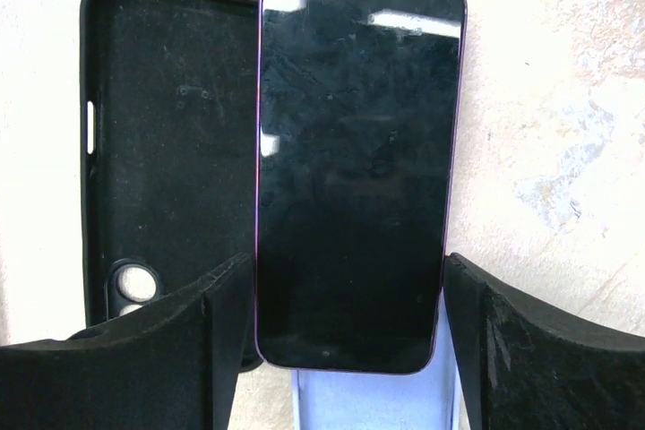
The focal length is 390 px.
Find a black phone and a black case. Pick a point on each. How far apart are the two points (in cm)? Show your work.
Black phone: pixel (360, 63), depth ≈ 12.9 cm
Black case: pixel (170, 49), depth ≈ 14.6 cm
Offset across the image ≈ 7.3 cm
Depth offset = 14.6 - 12.9 = 1.7 cm
Total distance = sqrt(offset across the image^2 + depth offset^2) = sqrt(7.3^2 + 1.7^2) = 7.5 cm
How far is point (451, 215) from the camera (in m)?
0.170
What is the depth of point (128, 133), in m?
0.152
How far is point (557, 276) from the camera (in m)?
0.179
